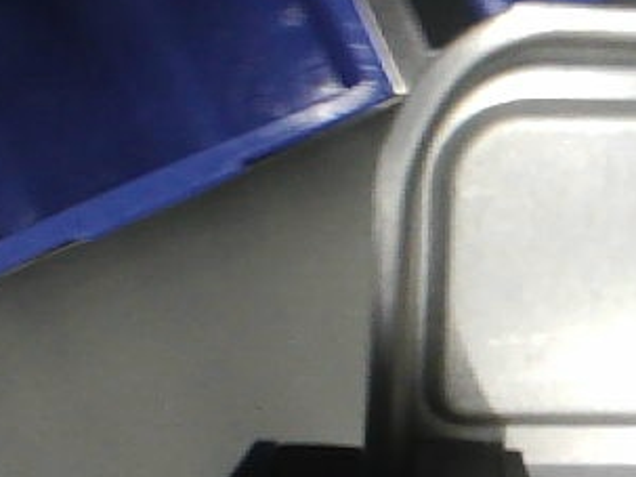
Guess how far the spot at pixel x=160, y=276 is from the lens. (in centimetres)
94.0 cm.
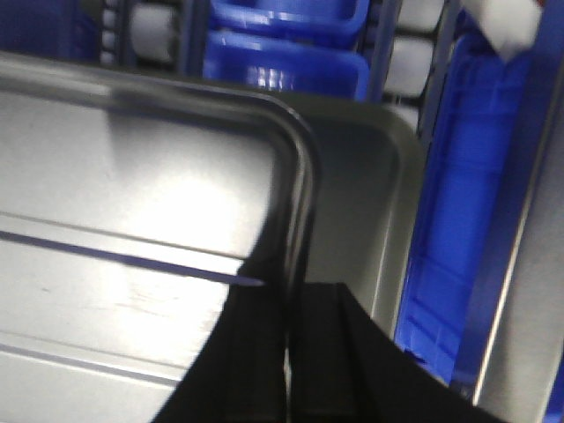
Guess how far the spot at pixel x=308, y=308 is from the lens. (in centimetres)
10.6 cm.
